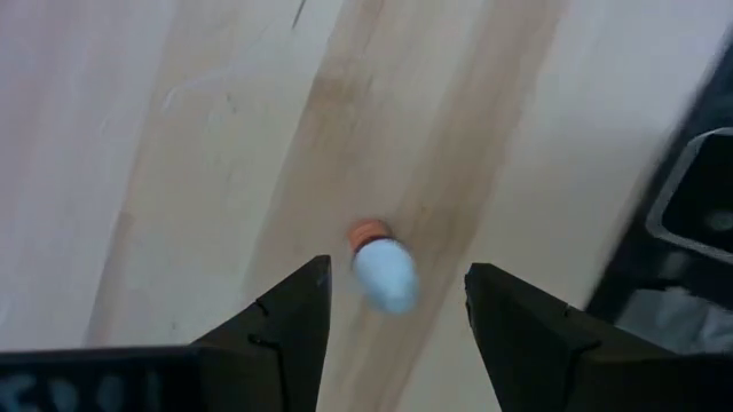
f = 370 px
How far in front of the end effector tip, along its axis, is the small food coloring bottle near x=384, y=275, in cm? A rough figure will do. 1 centimeter.
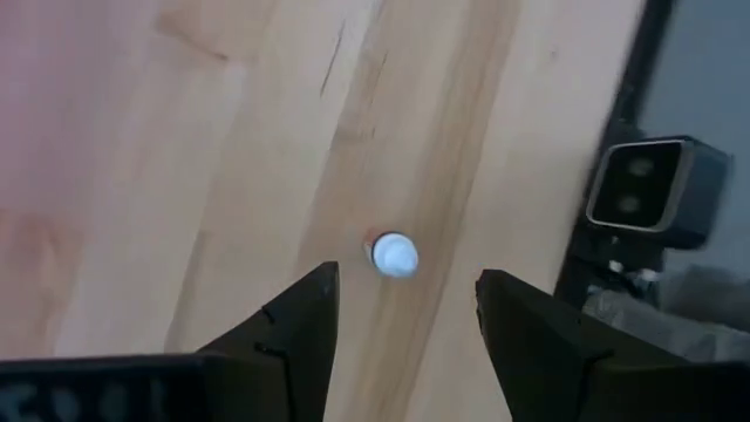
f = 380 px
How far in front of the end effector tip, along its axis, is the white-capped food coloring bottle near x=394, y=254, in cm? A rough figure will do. 5 centimeters.
